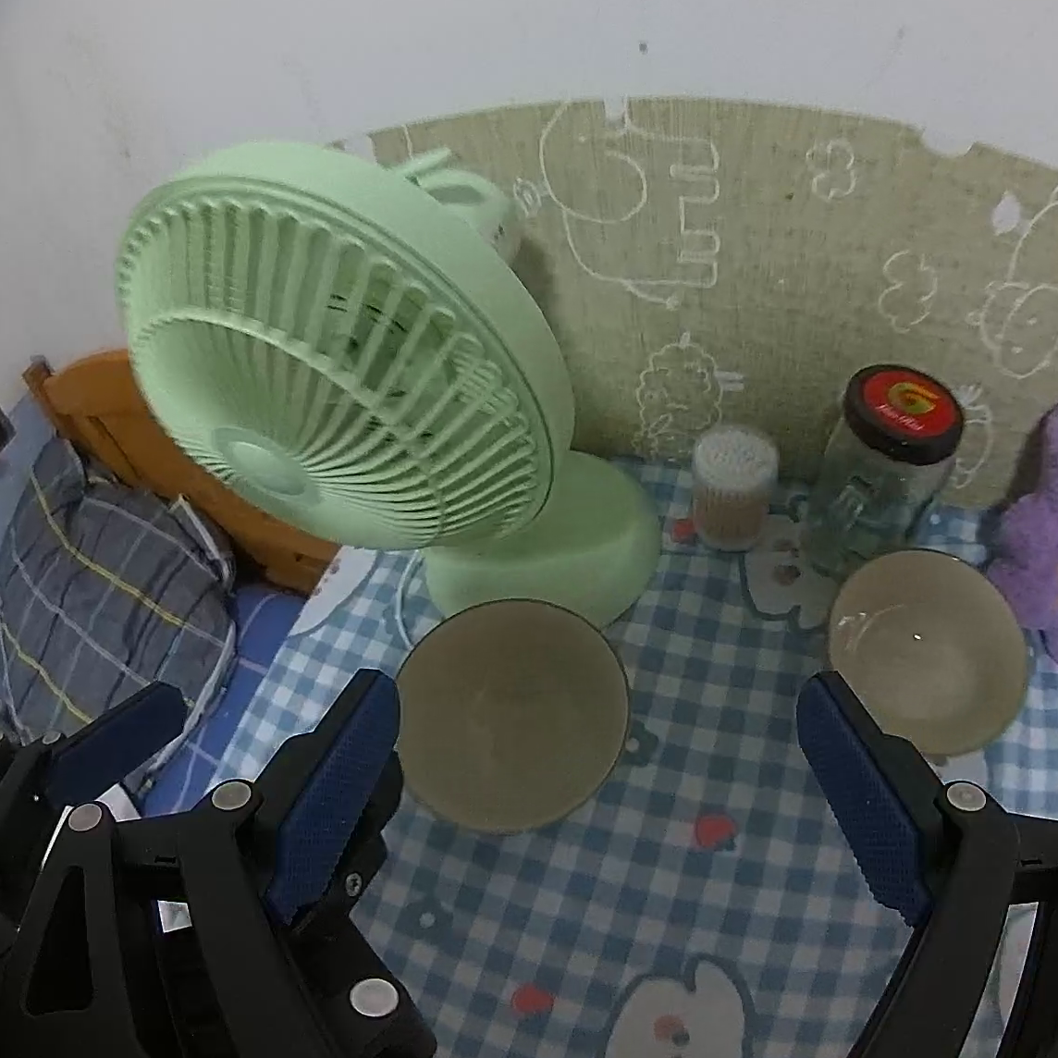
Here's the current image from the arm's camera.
If I'm facing the camera, should I look to my right or left of the red-and-black lid to find the green desk fan?
[A] right [B] left
A
Scanning the picture right to left like Arabic text, which would you reach first, the cotton-swab jar or the green desk fan?
[A] the cotton-swab jar [B] the green desk fan
A
With the camera turned upside down around its lens axis, which side of the cotton-swab jar would the red-and-black lid be on, right or left?
[A] right [B] left
B
